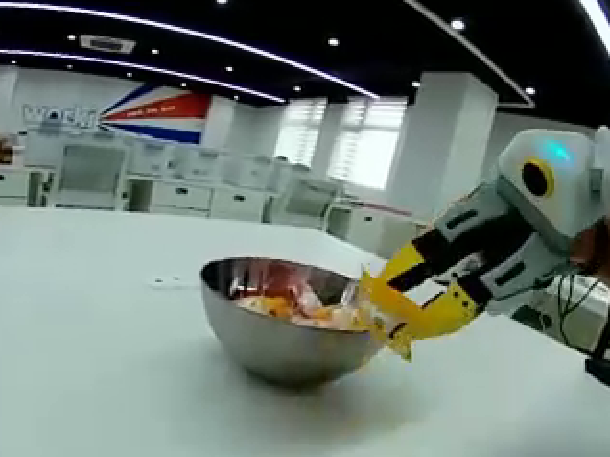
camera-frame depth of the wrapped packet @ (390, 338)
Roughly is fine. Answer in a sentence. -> In this image, the depth of the wrapped packet @ (390, 338) is roughly 10 inches.
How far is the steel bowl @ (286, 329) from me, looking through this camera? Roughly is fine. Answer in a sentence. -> Relative to the camera, the steel bowl @ (286, 329) sits at a depth of 12 inches.
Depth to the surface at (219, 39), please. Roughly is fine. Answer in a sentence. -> The z-distance from the camera to the surface at (219, 39) is 194 inches.
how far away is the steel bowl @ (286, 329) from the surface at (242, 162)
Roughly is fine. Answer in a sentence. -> Between the surface at (242, 162) and the steel bowl @ (286, 329), the distance is 99 inches.
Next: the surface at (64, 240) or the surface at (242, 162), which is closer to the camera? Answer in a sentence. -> Between the surface at (242, 162) and the surface at (64, 240), the nearer to the camera turns out to be the surface at (64, 240).
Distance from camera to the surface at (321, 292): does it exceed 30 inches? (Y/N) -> N
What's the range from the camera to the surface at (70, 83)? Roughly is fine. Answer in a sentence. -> The picture puts the surface at (70, 83) at a depth of 249 inches.
